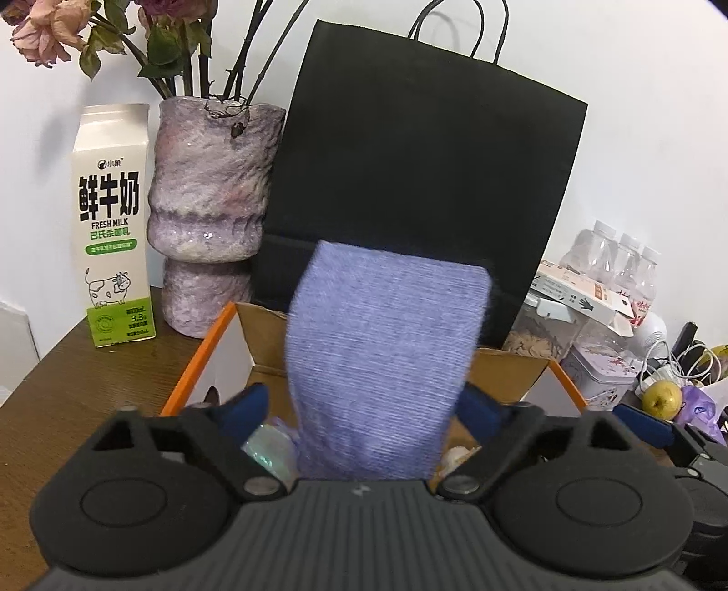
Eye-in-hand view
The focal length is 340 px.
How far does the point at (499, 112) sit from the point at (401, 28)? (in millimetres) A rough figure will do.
170 mm

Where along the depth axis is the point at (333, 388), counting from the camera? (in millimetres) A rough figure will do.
137 mm

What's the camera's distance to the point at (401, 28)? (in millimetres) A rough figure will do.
283 mm

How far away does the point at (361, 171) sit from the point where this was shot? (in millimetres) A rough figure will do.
262 mm

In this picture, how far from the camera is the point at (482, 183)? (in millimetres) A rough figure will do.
259 mm

